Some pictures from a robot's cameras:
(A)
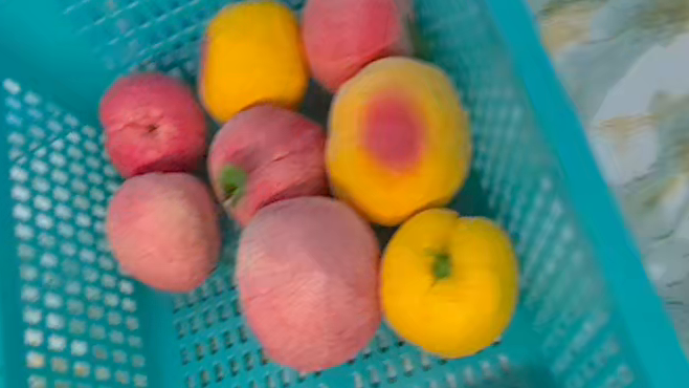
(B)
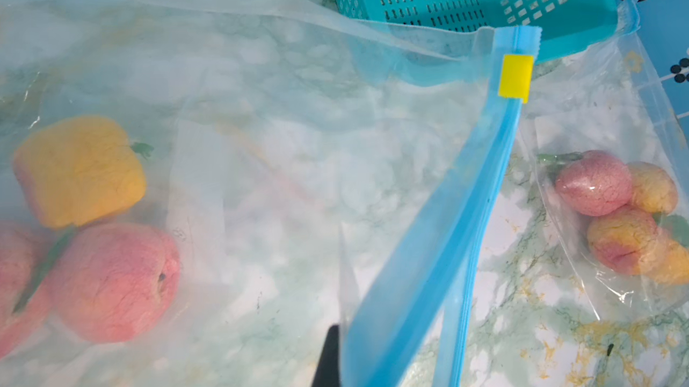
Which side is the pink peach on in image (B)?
left
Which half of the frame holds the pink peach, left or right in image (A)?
left
